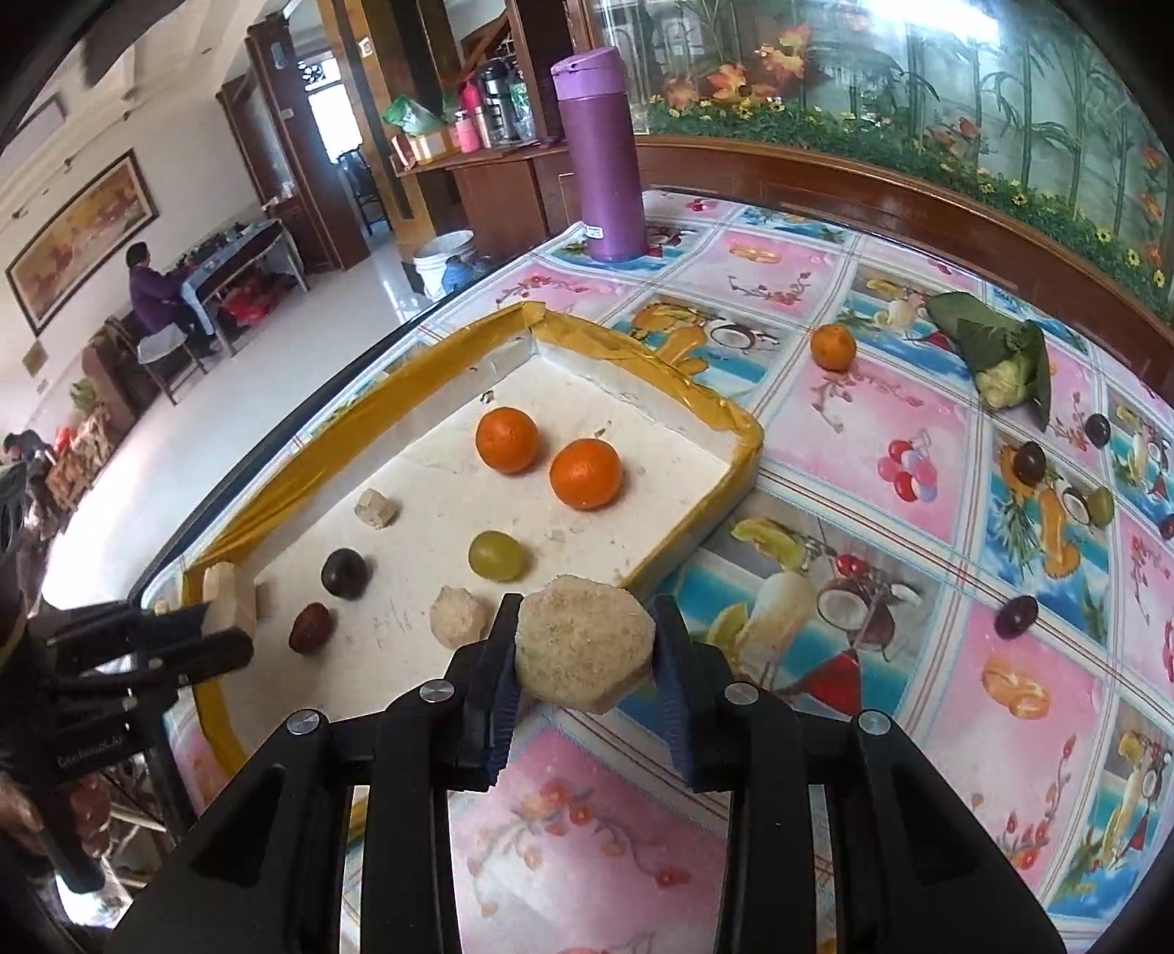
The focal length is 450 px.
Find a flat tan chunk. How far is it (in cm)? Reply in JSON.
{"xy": [584, 654], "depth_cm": 9.7}
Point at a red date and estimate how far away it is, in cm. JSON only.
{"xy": [310, 628], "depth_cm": 19.3}
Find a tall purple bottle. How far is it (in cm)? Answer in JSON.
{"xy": [606, 157], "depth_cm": 32.8}
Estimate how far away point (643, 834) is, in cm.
13.2
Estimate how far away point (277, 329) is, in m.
2.61
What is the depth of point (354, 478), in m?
0.26
